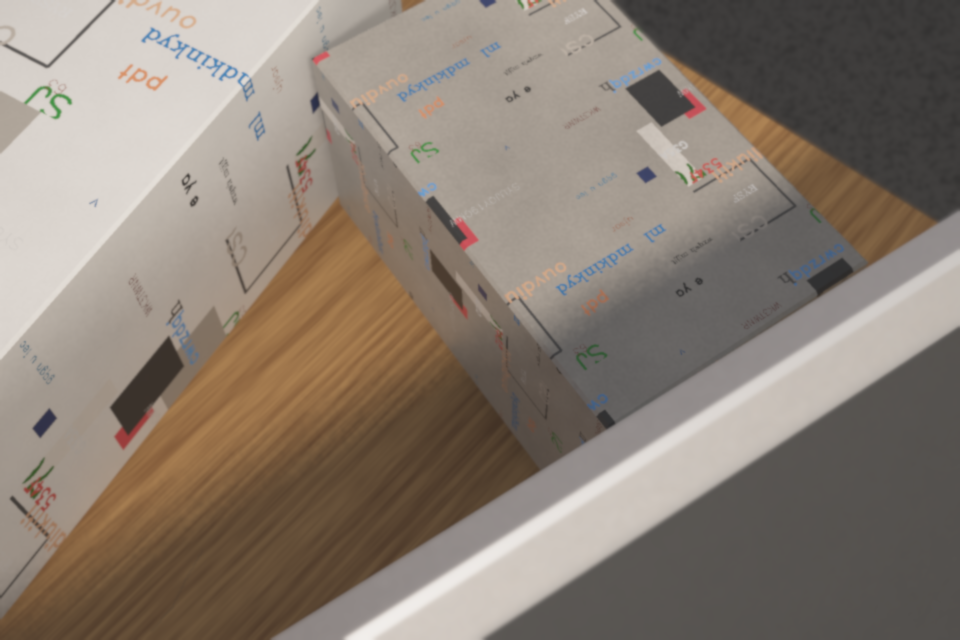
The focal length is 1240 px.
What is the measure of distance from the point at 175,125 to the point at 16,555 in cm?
10.8

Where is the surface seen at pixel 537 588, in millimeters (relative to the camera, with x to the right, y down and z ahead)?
(6, 28, 129)

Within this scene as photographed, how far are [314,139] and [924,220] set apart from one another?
17.3 cm

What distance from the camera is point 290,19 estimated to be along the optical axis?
0.294m

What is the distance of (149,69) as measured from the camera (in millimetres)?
287

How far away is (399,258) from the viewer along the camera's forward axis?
1.082 ft

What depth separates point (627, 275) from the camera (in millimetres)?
270

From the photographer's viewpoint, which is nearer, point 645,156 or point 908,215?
point 645,156

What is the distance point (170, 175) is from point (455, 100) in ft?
0.226

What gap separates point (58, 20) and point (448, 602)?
0.220 m

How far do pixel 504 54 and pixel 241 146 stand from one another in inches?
2.65

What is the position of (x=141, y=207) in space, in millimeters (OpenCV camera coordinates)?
(-74, -25, 271)

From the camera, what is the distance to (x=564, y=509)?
0.419 ft

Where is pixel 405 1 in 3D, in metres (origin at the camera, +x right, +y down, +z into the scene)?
(-0.024, -0.102, 0.396)

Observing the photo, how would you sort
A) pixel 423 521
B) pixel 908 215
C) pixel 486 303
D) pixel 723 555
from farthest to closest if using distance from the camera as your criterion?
pixel 908 215 > pixel 423 521 > pixel 486 303 > pixel 723 555

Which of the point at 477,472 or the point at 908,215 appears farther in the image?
the point at 908,215

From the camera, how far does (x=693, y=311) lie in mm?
266

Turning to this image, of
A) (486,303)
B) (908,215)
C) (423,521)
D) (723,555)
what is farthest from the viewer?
(908,215)

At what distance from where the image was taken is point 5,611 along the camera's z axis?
300 millimetres

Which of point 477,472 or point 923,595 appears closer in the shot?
point 923,595

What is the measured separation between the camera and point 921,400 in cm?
14.6

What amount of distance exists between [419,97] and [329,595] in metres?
0.123

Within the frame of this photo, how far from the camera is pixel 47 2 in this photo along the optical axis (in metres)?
0.297
